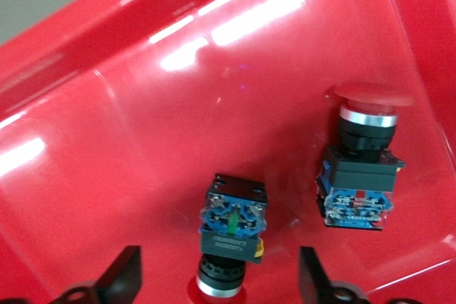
The red tray seen at (198, 66): lateral and vertical shift needed to align the TCP?

left 1.3 centimetres, then up 10.4 centimetres

please estimate depth for the red tray seen at (198, 66)

17.4 centimetres

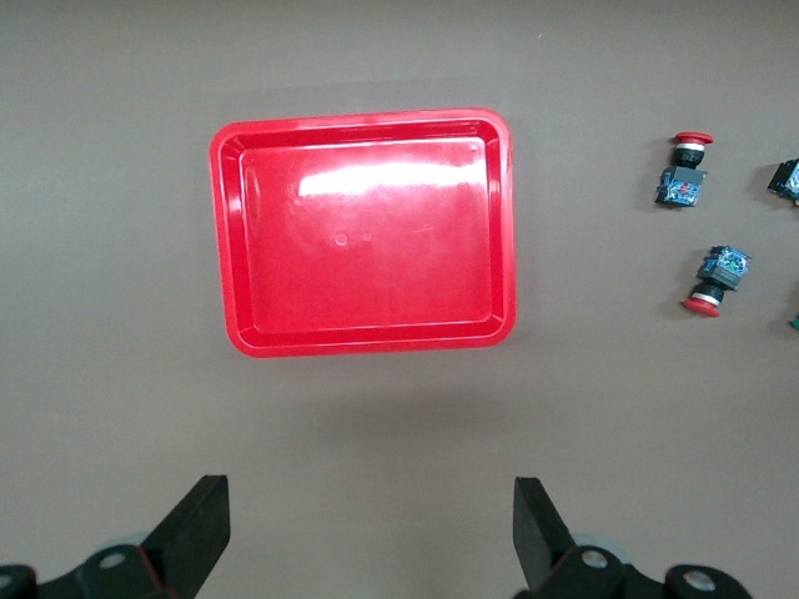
The red tray seen at (365, 225): lateral and vertical shift needed to align the TCP?

left 3.5 centimetres, then up 12.0 centimetres

please estimate depth for the red tray seen at (365, 225)

56.6 centimetres

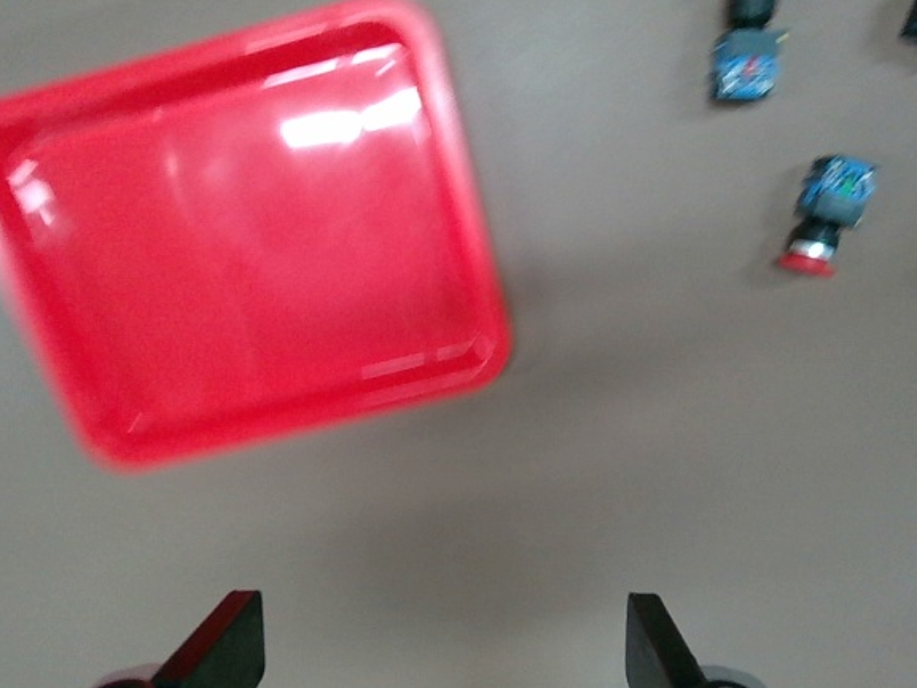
The red tray seen at (231, 238): lateral and vertical shift needed to align the TCP?

left 17.4 centimetres, then up 13.5 centimetres

please estimate depth for the red tray seen at (231, 238)

44.4 centimetres

